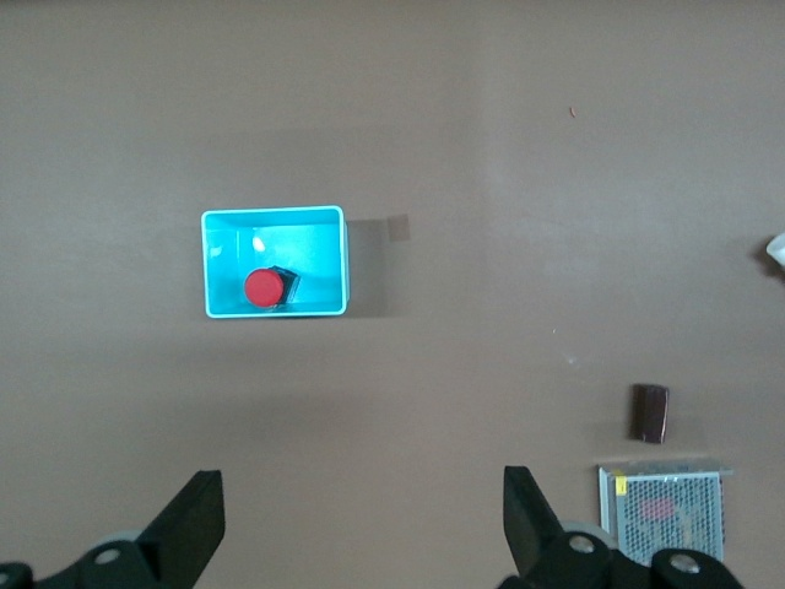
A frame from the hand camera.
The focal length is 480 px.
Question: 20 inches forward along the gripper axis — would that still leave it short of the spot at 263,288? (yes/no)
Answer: No.

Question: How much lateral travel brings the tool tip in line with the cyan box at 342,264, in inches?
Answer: 1.7 inches left.

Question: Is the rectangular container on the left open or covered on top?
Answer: open

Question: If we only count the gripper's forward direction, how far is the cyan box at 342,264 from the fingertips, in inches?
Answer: ~12.4 inches.

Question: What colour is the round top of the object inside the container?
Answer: red

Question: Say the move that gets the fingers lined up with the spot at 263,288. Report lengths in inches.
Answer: 4.7 inches left, then 1.8 inches up.

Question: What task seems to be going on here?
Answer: probably picking up or placing objects

